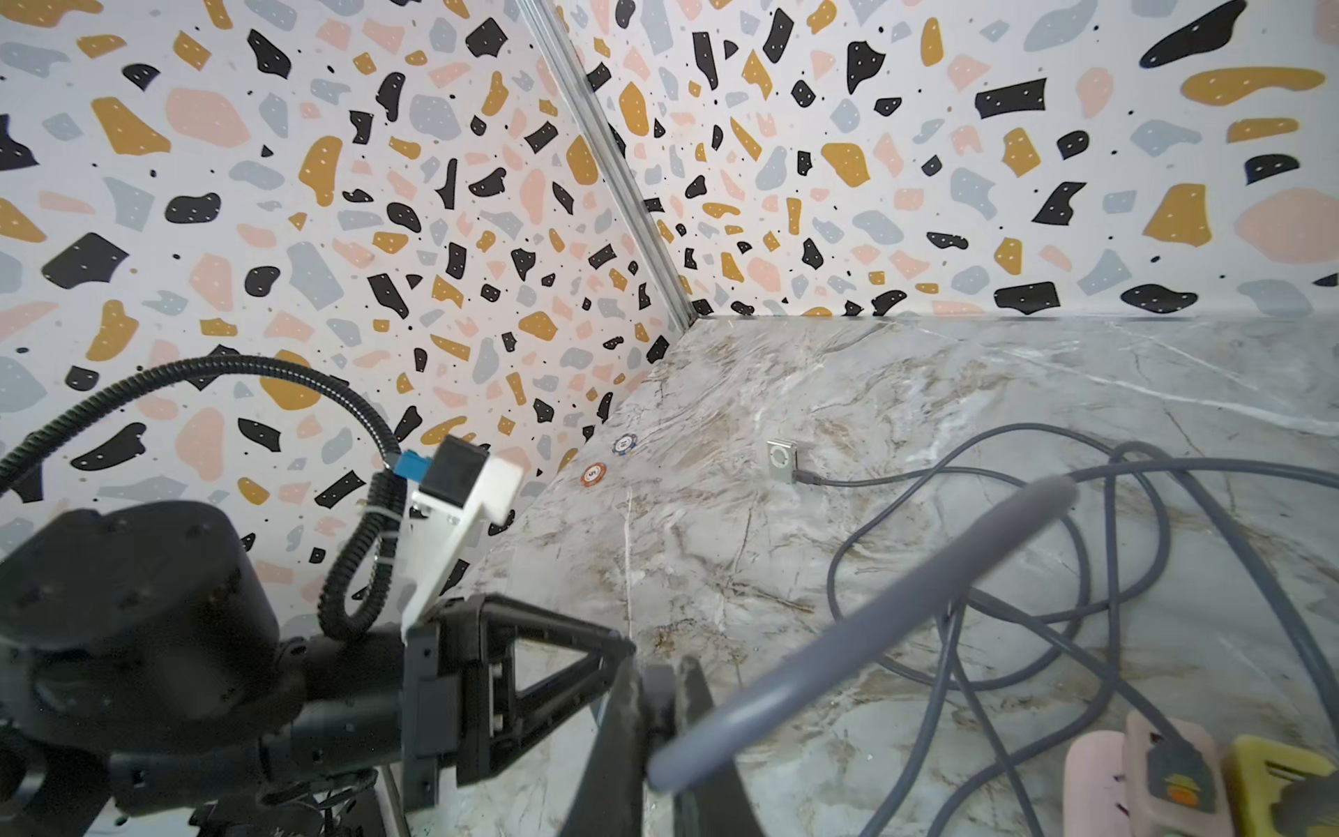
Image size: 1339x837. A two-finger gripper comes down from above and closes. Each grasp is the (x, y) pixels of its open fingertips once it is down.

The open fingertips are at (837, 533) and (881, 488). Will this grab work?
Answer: No

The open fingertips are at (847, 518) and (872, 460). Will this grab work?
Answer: No

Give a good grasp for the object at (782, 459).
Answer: [[782, 496], [813, 448]]

